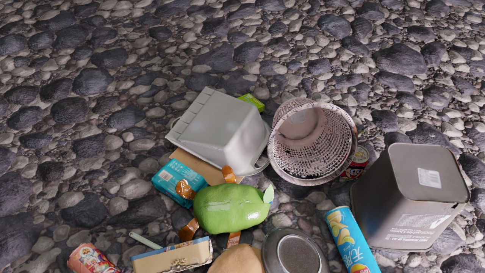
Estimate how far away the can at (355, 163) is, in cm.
95.8
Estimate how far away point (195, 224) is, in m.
0.82
